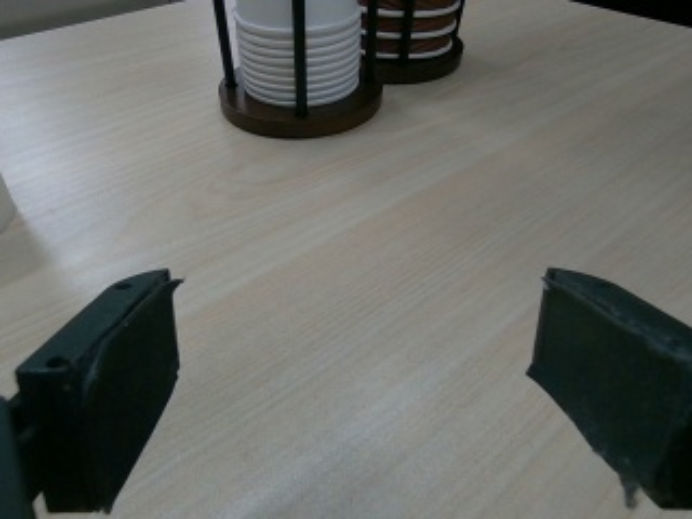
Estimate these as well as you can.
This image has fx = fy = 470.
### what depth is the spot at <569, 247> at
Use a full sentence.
The estimated depth of the spot at <569, 247> from the camera is 21.2 centimetres.

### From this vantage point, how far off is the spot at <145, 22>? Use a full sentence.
In this image, the depth of the spot at <145, 22> is roughly 44.3 centimetres.

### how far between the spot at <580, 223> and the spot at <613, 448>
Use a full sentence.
distance from the spot at <580, 223> to the spot at <613, 448> is roughly 16.7 centimetres

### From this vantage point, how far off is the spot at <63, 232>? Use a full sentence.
The spot at <63, 232> sits 21.3 centimetres from the camera.

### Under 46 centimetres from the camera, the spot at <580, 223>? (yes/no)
Yes

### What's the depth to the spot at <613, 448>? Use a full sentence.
The range from the camera to the spot at <613, 448> is 7.8 centimetres.

